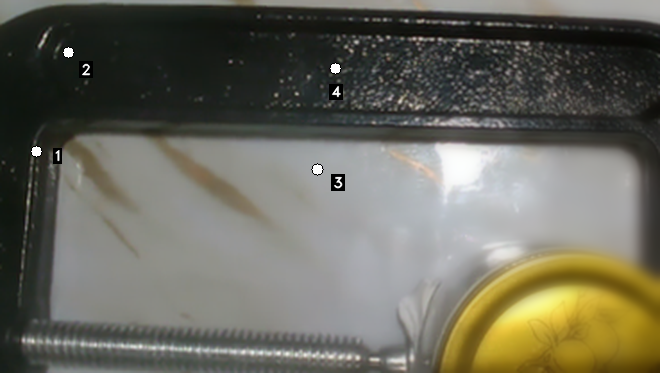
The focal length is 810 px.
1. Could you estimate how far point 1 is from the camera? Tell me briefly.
Roughly 30.8 cm from the viewpoint.
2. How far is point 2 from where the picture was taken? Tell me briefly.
Around 30.9 cm.
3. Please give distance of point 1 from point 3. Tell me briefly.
~10.0 cm
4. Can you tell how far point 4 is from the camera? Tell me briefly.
It's 30.0 cm away.
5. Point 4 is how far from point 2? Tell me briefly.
Just about 9.6 cm.
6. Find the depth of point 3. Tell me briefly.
30.9 cm.
